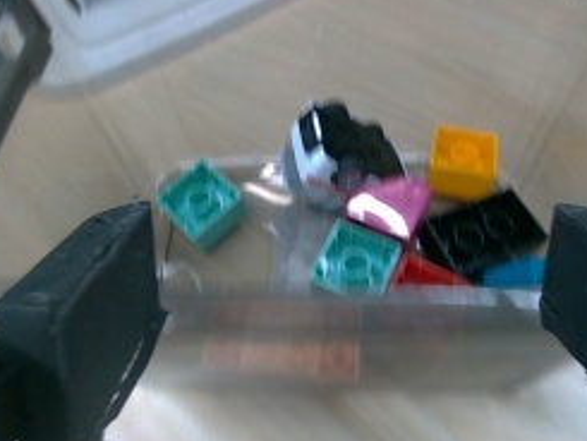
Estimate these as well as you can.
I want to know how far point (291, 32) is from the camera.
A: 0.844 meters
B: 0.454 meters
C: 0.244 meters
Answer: C
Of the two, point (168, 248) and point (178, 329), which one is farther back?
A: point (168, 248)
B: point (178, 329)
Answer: A
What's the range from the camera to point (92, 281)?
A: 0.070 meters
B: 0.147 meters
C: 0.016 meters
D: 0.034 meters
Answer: A
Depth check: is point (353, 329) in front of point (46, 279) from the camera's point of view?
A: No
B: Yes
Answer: A
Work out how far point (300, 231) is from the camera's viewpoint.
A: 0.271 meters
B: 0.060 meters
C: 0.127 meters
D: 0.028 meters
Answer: A
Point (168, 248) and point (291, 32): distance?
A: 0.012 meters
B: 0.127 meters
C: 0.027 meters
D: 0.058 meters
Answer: B
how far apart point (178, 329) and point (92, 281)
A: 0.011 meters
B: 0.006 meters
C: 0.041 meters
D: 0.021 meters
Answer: C
